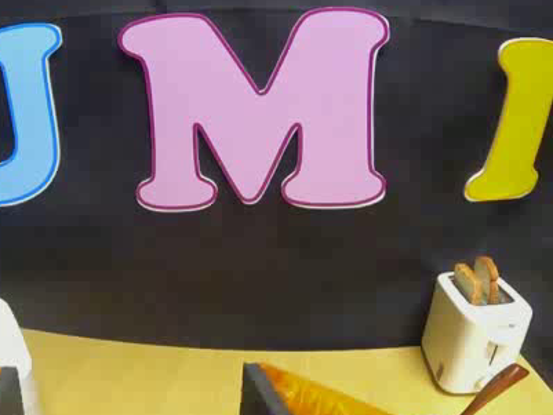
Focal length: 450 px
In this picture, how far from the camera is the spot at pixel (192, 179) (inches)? I'd estimate 24.3 in.
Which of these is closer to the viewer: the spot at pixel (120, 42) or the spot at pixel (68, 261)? The spot at pixel (120, 42) is in front.
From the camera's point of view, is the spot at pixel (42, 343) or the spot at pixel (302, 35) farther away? The spot at pixel (42, 343), I'd say.
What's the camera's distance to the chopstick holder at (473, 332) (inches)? It's 24.3 in away.
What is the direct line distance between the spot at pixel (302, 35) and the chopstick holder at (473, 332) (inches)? That's roughly 21.4 in.
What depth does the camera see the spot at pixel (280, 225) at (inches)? Maybe 26.4 in.
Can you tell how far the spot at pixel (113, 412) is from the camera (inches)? The spot at pixel (113, 412) sits about 23.2 in away.
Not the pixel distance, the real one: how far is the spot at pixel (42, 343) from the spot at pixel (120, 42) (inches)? That's roughly 26.1 in.
